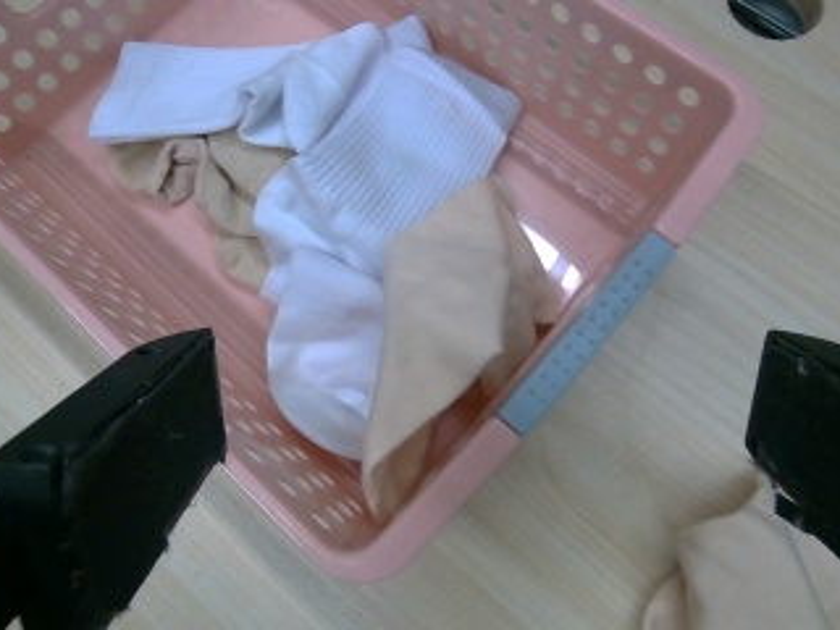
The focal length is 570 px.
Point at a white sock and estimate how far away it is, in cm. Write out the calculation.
Pixel: (326, 334)
Endpoints: (307, 436), (341, 263)
Span in pixels = sqrt((341 - 307)^2 + (436 - 263)^2) = 176 px
True span ≈ 7.3 cm
Distance from the camera = focal length * true span / span in pixels = 570 * 7.3 / 176 = 23.6 cm
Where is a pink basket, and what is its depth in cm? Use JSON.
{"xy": [639, 127], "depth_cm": 24.0}
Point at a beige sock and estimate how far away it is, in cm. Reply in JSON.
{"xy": [468, 290], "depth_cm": 19.5}
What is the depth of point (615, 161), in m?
0.267
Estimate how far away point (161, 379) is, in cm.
7.4
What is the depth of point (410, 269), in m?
0.206
